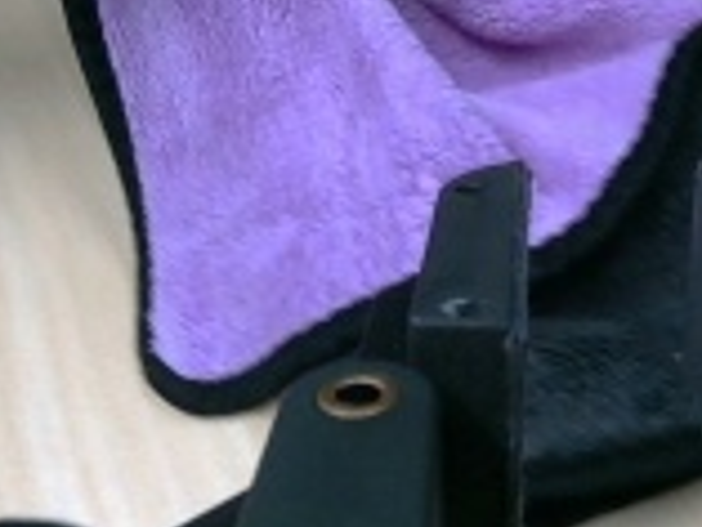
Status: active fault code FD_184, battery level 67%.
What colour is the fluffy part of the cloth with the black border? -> It is purple.
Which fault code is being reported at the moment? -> The reported fault code is FD_184.
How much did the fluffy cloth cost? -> I can't tell its price from the photo.
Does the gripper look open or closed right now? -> I can't tell for sure, because the view doesn't clearly show both jaws and any gap between them.
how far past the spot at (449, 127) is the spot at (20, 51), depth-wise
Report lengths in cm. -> 14.9 cm
